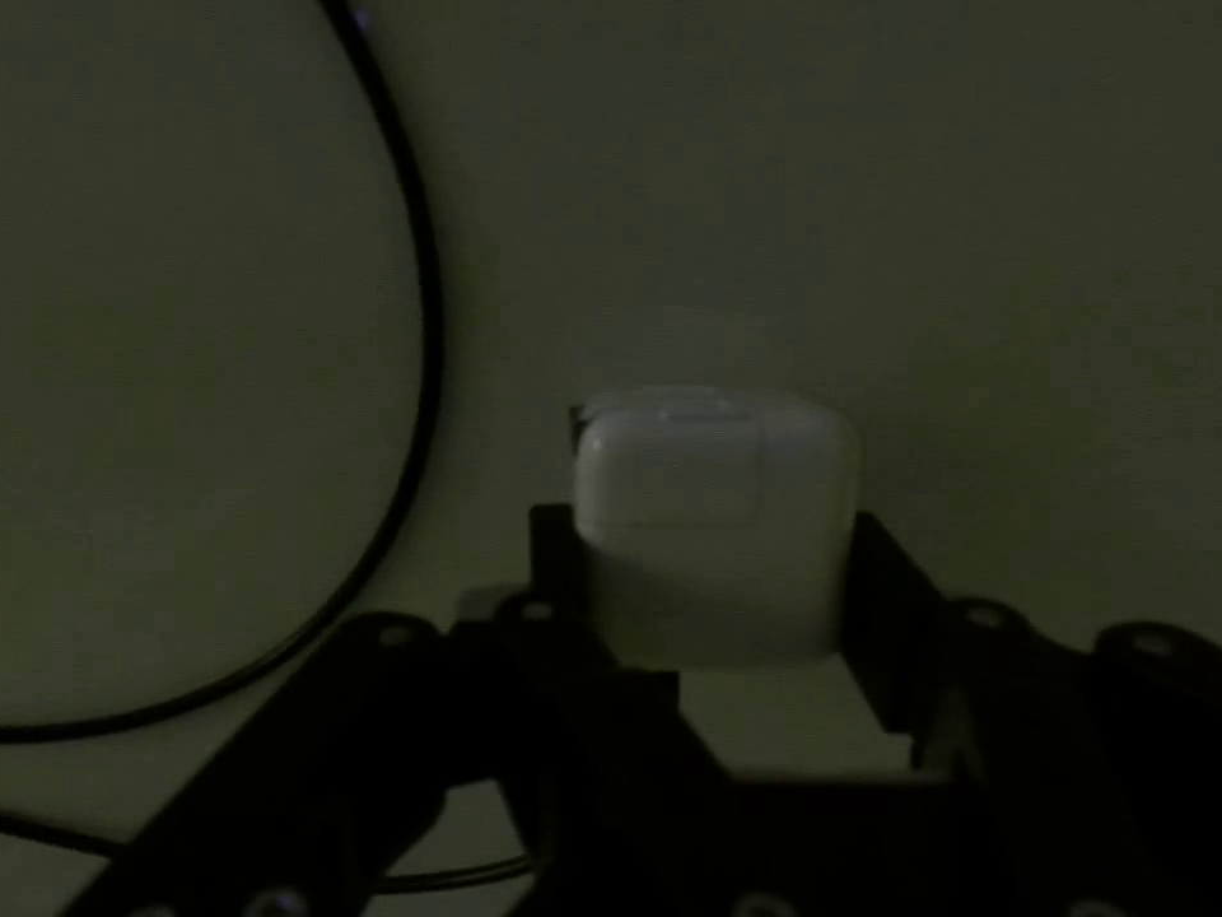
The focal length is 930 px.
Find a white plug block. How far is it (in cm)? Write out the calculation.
Position in the image: (713, 469)
Opposite edges: (577, 527), (850, 527)
Apparent size = 850 − 577 = 273 px
Actual size ≈ 4.4 cm
Depth = focal length × actual size / apparent size = 930 × 4.4 / 273 = 15.0 cm
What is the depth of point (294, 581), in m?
0.20
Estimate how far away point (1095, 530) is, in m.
0.21
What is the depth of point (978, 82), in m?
0.16
